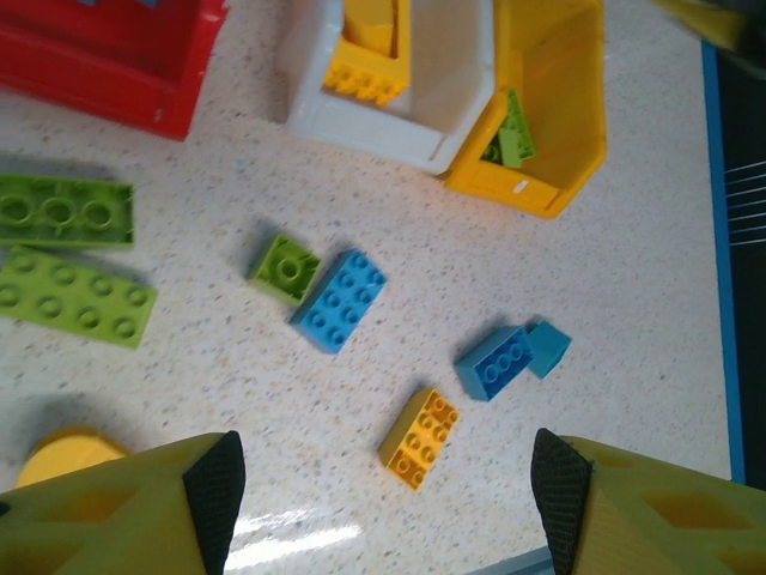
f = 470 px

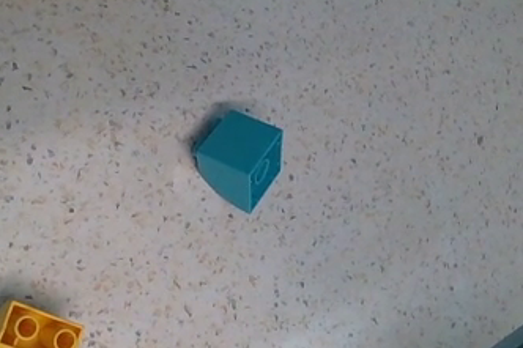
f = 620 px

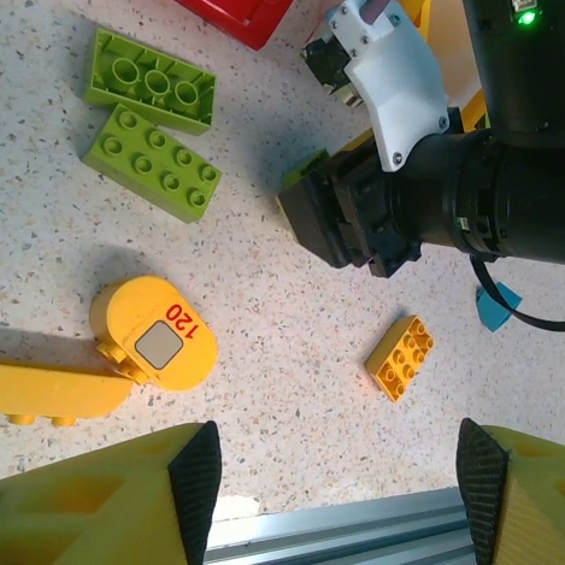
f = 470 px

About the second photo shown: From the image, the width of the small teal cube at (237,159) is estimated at 4.2 centimeters.
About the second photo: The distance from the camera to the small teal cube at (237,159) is 28.3 centimeters.
